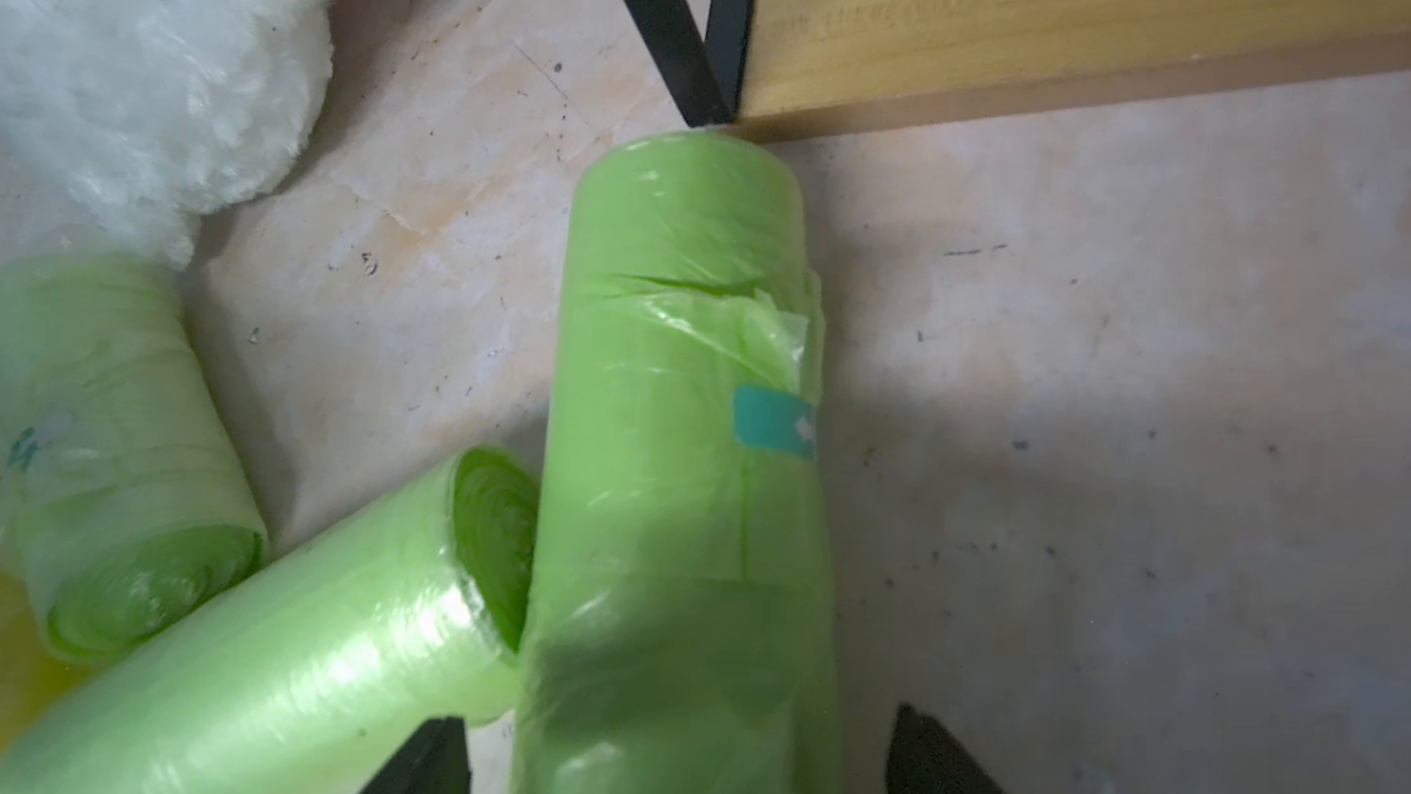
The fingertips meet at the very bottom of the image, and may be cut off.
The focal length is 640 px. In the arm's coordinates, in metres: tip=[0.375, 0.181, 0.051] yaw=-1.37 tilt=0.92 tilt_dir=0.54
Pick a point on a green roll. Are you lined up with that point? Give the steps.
Green roll: at (684, 425)
Where the gripper would land if lowered straight down: (692, 757)
Gap right in the image ≈ 0.002 m
Gap up in the image ≈ 0.045 m
Image right, in the arm's axes = (cos(yaw), sin(yaw)) = (cos(-1.37), sin(-1.37)) = (0.199, -0.980)
Image up, in the arm's axes = (-sin(yaw), cos(yaw)) = (0.980, 0.199)
Move = gap right × image right + gap up × image up = 0.002 × (0.199, -0.980) + 0.045 × (0.980, 0.199) = (0.044, 0.007) m
Target = tip + move = (0.375, 0.181) + (0.044, 0.007) = (0.419, 0.188) m
Distance to move = √(0.044² + 0.007²) = 0.045 m
Lined up (within 0.02 m)? 0.045 ≥ 0.02, so no
